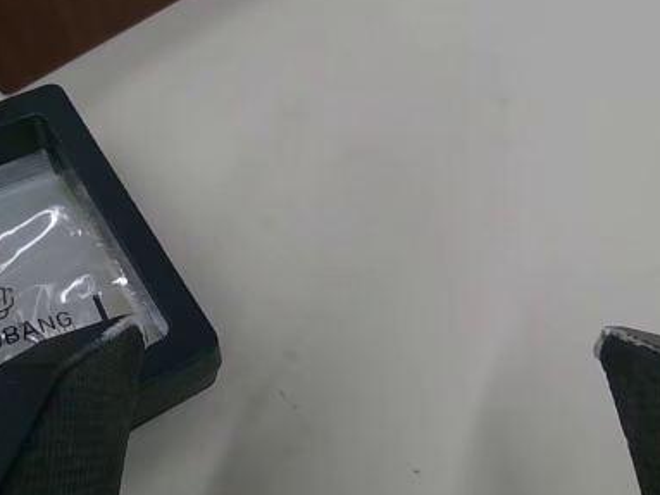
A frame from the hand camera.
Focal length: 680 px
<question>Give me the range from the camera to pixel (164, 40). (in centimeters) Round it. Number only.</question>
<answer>18</answer>
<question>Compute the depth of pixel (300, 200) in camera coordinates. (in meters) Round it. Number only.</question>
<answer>0.16</answer>
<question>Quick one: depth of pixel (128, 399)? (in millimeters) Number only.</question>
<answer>95</answer>
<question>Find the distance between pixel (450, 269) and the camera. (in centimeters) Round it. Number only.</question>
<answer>15</answer>
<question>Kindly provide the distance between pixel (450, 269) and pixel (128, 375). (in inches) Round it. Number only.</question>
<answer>3</answer>
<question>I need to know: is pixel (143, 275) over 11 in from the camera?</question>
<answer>No.</answer>
